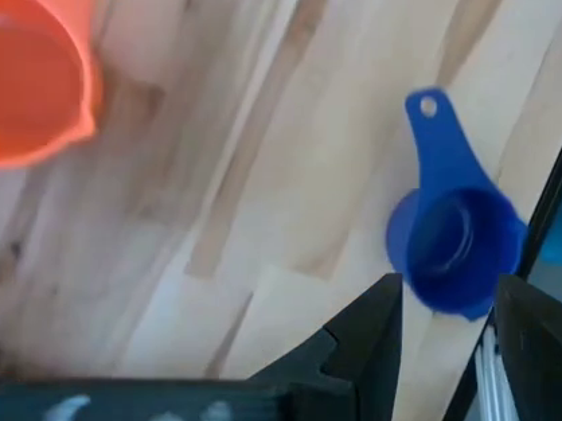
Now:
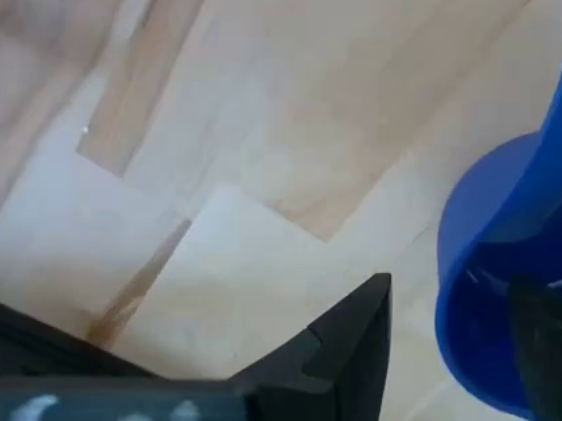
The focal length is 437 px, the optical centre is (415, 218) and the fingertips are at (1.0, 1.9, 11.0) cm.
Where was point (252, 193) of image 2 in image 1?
[282, 264]
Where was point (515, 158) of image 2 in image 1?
[411, 199]
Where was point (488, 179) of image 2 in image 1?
[402, 217]
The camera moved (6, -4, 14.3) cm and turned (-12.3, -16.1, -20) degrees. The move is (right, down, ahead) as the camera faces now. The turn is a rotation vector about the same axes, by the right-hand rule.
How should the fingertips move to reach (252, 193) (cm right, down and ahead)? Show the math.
In image 1: (282, 264)
Lens distortion: small
Without the rotation = (282, 264) rotated by (12.3, 16.1, 20) degrees = (415, 145)
Disparity in x = 415 − 252 = 163 px
Pixels from centre = 415 − 415 = 0 px
Depth = (focal length × move right − pixels from centre × move ahead) / disparity = (437 × 6 − 0 × 14.3) / 163 = (2622 − 0) / 163 = 2622 / 163 = 16.1 cm
Right of the camera = (x − centre x) × depth / focal length = (252 − 415) × 16.1 / 437 = -6.0 cm
Down from the camera = (y − centre y) × depth / focal length = (193 − 218) × 16.1 / 437 = -0.9 cm
Offset = (right, down, depth) − fingertips = (-6.0, -0.9, 16.1) − (1.0, 1.9, 11.0) = (-7.0, -2.8, 5.1) cm
Between the fingers? no
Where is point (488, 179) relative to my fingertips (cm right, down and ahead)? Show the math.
In image 1: (402, 217)
Lens distortion: small
Without the rotation = (402, 217) rotated by (12.3, 16.1, 20) degrees = (545, 139)
Disparity in x = 545 − 488 = 57 px
Pixels from centre = 545 − 415 = 130 px
Depth = (focal length × move right − pixels from centre × move ahead) / disparity = (437 × 6 − 130 × 14.3) / 57 = (2622 − 1859) / 57 = 763 / 57 = 13.4 cm
Right of the camera = (x − centre x) × depth / focal length = (488 − 415) × 13.4 / 437 = 2.2 cm
Down from the camera = (y − centre y) × depth / focal length = (179 − 218) × 13.4 / 437 = -1.2 cm
Offset = (right, down, depth) − fingertips = (2.2, -1.2, 13.4) − (1.0, 1.9, 11.0) = (1.2, -3.1, 2.4) cm
Between the fingers? no
